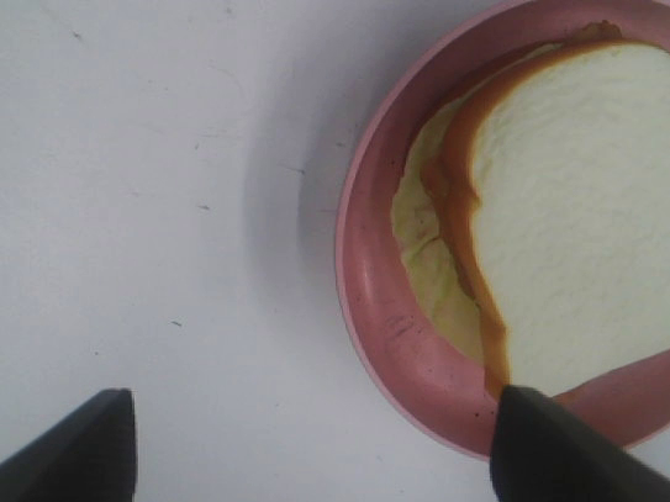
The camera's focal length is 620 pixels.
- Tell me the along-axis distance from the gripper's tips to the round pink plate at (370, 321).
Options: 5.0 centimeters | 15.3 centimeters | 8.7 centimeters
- 15.3 centimeters
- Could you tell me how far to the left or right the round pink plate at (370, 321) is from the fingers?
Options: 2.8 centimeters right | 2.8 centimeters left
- 2.8 centimeters right
